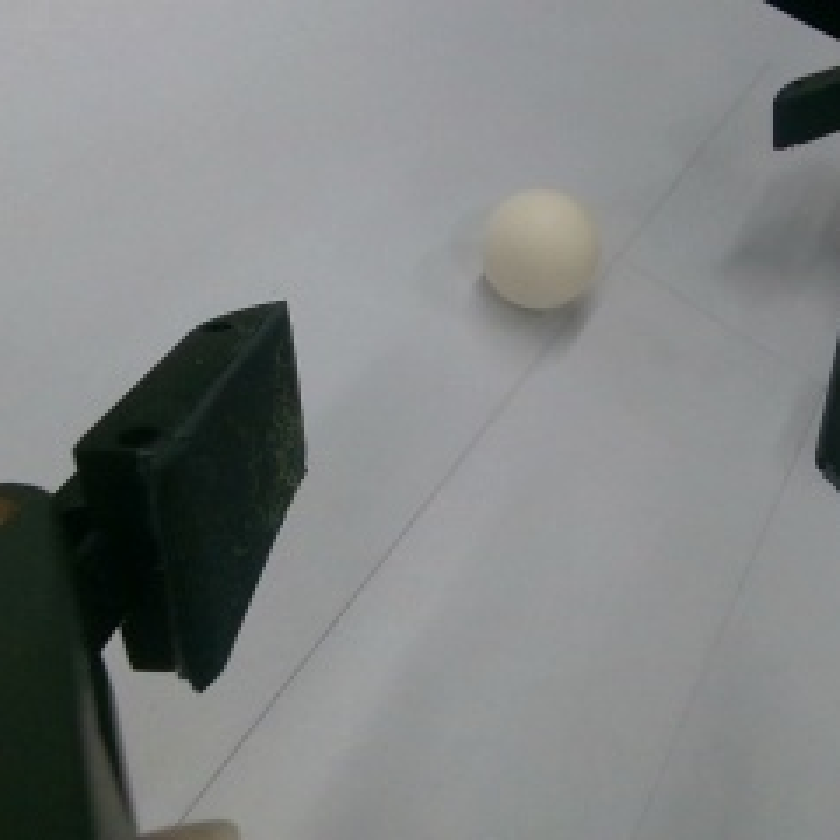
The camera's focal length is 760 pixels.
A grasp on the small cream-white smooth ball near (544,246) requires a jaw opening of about 3.8 cm.
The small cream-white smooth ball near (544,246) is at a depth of 24.4 cm.
